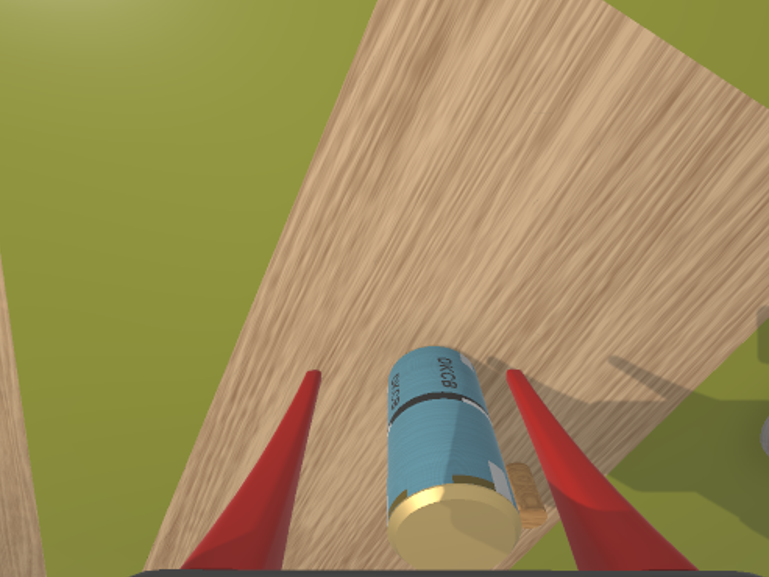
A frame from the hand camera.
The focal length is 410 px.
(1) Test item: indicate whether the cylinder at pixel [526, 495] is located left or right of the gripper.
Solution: right
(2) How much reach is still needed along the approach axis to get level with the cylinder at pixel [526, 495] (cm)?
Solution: 8.1 centimeters
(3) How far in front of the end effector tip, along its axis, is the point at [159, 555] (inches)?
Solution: 4.6 inches
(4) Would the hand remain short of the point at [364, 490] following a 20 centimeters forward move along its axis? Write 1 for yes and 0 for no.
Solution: 0
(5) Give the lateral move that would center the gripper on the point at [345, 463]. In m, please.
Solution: 0.046 meters left
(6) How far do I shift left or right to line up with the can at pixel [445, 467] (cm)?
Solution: 1.7 centimeters right
